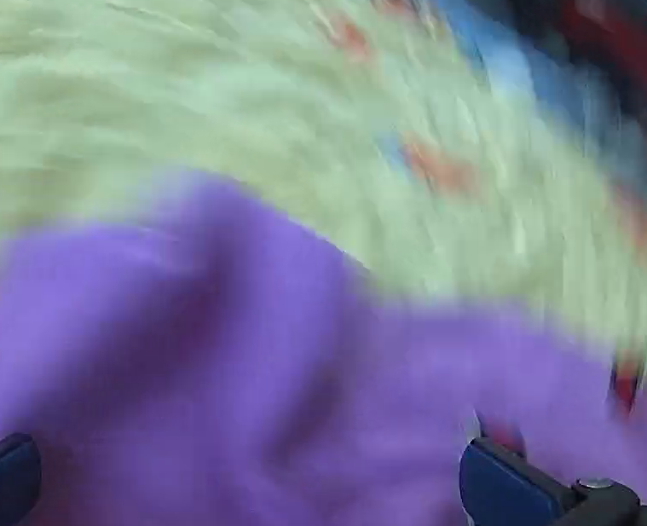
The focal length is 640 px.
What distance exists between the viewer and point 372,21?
0.67m

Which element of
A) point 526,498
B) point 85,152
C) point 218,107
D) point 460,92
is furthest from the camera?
point 460,92

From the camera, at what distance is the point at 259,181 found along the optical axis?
0.33 metres

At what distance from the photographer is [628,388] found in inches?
14.82

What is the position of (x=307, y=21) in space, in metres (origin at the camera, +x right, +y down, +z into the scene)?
(-0.011, -0.217, 0.547)

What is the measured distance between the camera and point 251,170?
33.3 cm

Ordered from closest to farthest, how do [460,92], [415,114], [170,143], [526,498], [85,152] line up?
[526,498], [85,152], [170,143], [415,114], [460,92]

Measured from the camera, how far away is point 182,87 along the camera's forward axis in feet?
1.18

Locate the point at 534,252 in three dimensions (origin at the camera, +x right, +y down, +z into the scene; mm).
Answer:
(155, -9, 452)

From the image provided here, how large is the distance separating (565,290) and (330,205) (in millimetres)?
202

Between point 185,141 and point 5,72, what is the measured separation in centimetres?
10.1

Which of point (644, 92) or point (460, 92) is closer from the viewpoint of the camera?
point (460, 92)

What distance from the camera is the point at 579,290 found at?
1.499ft

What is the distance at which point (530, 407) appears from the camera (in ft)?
0.99

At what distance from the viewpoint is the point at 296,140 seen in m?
0.38

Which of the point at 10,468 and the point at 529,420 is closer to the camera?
the point at 10,468

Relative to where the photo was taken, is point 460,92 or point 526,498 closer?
point 526,498

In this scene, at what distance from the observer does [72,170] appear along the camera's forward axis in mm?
262

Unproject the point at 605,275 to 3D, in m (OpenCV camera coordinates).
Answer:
(0.245, 0.009, 0.515)

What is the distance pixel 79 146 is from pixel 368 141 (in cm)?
21.4

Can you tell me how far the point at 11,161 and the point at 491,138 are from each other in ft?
1.49

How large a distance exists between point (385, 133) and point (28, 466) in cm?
38.2

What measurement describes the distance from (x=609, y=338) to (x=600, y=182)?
0.38 metres
